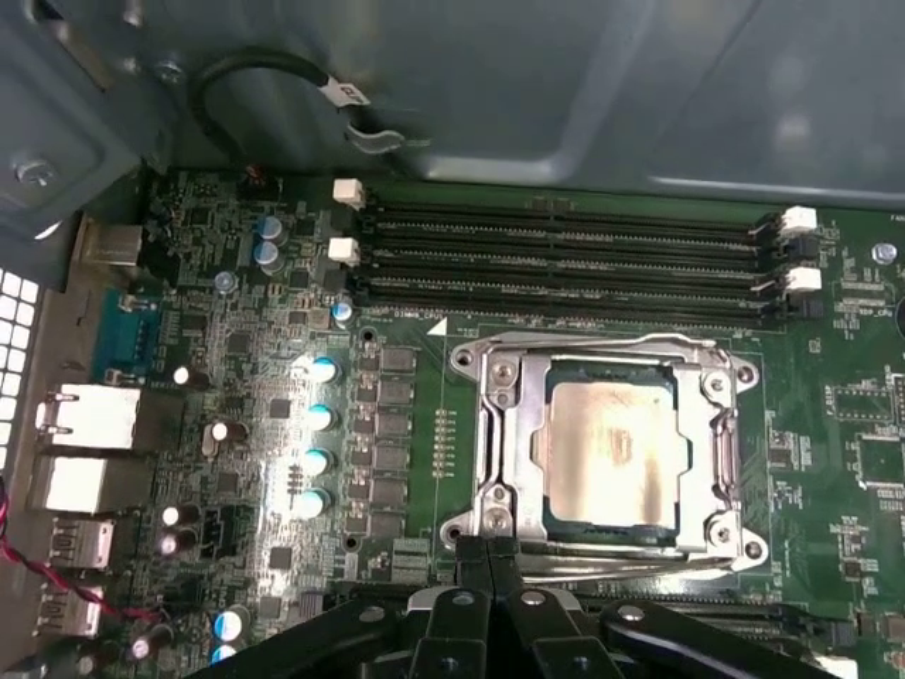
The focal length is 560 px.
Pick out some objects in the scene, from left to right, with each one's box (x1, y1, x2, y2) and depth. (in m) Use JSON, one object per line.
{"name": "cylindrical capacitor", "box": [75, 639, 120, 676], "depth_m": 0.157}
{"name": "green motherboard", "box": [95, 173, 905, 678], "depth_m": 0.179}
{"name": "cylindrical capacitor", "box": [130, 624, 174, 661], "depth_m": 0.162}
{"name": "cylindrical capacitor", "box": [158, 528, 198, 556], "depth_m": 0.163}
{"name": "cylindrical capacitor", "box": [161, 504, 201, 528], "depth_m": 0.166}
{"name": "cylindrical capacitor", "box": [173, 365, 211, 390], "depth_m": 0.170}
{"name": "cylindrical capacitor", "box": [211, 420, 249, 443], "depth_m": 0.168}
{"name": "cylindrical capacitor", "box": [211, 644, 238, 665], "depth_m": 0.159}
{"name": "cylindrical capacitor", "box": [214, 604, 250, 644], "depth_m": 0.161}
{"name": "cylindrical capacitor", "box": [214, 270, 239, 296], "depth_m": 0.187}
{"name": "cylindrical capacitor", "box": [253, 240, 286, 276], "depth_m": 0.182}
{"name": "cylindrical capacitor", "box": [256, 215, 288, 246], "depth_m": 0.184}
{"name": "cylindrical capacitor", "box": [297, 488, 331, 519], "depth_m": 0.168}
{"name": "cylindrical capacitor", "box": [301, 448, 332, 477], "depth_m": 0.170}
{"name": "cylindrical capacitor", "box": [307, 403, 337, 431], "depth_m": 0.173}
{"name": "cylindrical capacitor", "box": [308, 356, 341, 383], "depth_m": 0.176}
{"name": "cylindrical capacitor", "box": [331, 301, 355, 330], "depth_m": 0.179}
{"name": "black RAM slot", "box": [363, 204, 755, 245], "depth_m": 0.194}
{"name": "black RAM slot", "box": [365, 233, 761, 273], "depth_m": 0.193}

